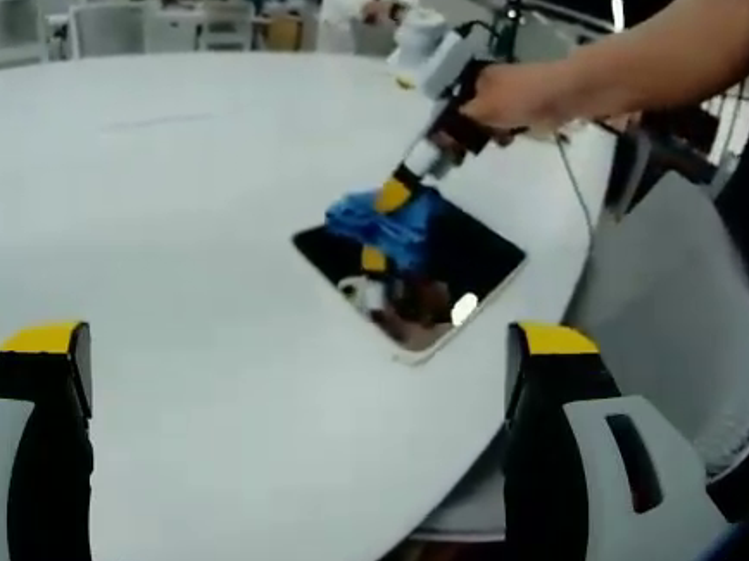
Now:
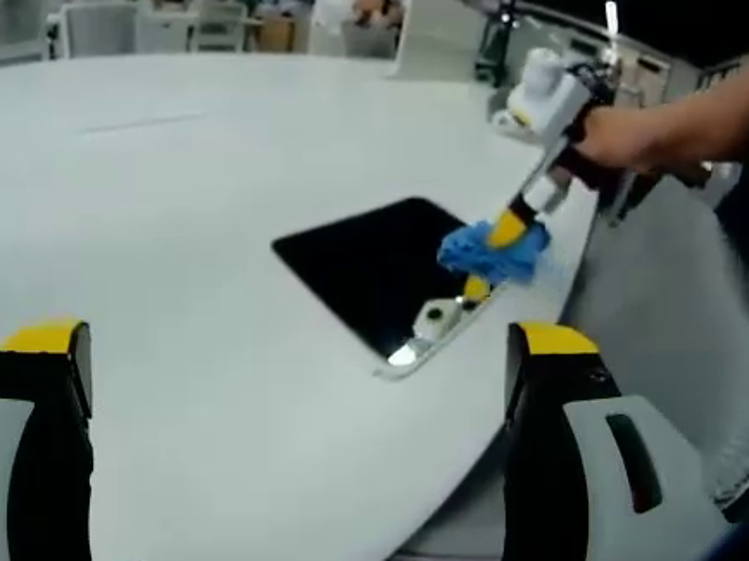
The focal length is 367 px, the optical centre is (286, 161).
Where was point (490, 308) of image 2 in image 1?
[499, 299]
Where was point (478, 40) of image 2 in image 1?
[486, 37]
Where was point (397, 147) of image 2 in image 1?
[407, 143]
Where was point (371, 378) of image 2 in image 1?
[385, 365]
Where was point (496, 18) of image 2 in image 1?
[502, 14]
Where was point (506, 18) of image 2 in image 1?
[513, 14]
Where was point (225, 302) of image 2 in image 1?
[242, 294]
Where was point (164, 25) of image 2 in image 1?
[172, 24]
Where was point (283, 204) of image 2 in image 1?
[297, 199]
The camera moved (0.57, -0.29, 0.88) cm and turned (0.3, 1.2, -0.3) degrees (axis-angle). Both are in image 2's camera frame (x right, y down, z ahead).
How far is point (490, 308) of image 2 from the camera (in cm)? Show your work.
In image 1: (499, 299)
Lens distortion: too large to triangulate
Depth ≈ 28.1 cm
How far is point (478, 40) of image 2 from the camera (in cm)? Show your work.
In image 1: (486, 37)
Lens distortion: too large to triangulate
Depth ≈ 153.1 cm
